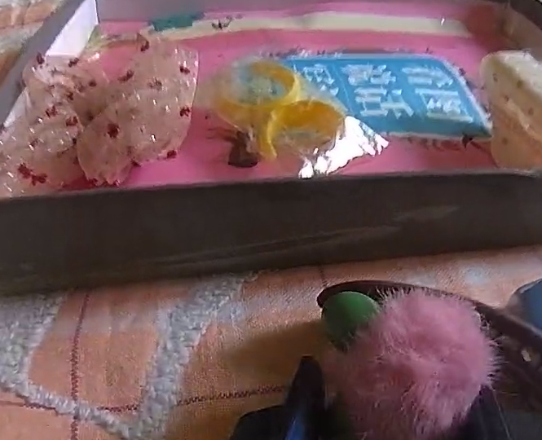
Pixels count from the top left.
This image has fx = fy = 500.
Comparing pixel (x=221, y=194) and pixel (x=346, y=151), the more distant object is pixel (x=346, y=151).
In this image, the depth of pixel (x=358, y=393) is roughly 0.094 m.
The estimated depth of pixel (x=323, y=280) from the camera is 0.158 m.
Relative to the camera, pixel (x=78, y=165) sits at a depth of 0.167 m.
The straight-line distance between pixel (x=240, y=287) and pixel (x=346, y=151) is 0.071 m.
